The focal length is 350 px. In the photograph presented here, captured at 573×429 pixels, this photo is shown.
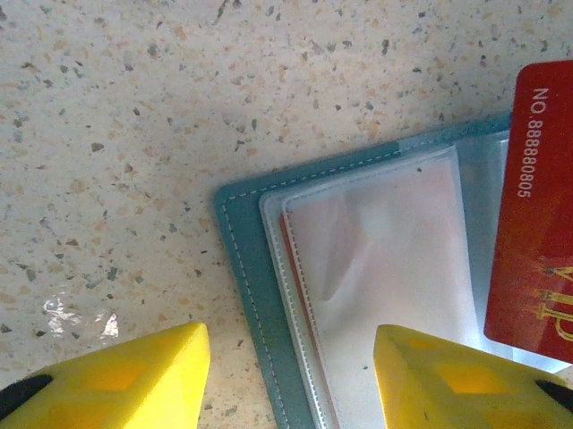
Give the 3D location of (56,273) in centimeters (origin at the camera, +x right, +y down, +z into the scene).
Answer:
(-6.3, 1.6, 9.4)

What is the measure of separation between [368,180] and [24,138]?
0.10m

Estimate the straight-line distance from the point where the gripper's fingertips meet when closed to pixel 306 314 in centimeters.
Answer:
2.1

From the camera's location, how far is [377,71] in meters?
0.10

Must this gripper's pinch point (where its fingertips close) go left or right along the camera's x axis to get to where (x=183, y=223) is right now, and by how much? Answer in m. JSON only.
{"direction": "left", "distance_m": 0.031}

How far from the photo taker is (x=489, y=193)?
0.12 m

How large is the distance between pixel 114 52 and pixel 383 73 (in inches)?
2.96

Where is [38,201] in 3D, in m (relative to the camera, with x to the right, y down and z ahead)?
(-0.065, -0.003, 0.090)

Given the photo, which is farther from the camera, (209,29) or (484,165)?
(484,165)

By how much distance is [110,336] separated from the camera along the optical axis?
10.1cm

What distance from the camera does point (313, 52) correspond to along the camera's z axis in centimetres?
9.9

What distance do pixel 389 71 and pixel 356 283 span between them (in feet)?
0.22

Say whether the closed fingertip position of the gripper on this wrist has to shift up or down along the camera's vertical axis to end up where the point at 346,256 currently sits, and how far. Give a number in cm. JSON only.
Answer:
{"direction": "up", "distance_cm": 2.0}

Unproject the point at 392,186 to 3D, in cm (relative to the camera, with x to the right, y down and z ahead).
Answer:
(3.4, -0.9, 11.2)

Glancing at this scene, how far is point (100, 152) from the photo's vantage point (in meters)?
0.09

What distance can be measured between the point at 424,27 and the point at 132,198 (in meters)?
0.10

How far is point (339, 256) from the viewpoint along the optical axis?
11.3cm

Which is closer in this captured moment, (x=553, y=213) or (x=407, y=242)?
(x=553, y=213)

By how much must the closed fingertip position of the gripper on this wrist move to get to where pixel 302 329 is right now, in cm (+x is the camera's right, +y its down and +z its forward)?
(0.4, 0.3, 2.0)

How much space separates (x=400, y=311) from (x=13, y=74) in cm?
13.2

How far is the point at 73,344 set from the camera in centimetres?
9.9

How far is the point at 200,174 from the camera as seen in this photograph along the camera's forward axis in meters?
0.10

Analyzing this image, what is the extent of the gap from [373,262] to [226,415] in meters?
0.07

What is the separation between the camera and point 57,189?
0.09 meters

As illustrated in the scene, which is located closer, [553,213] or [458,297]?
[553,213]
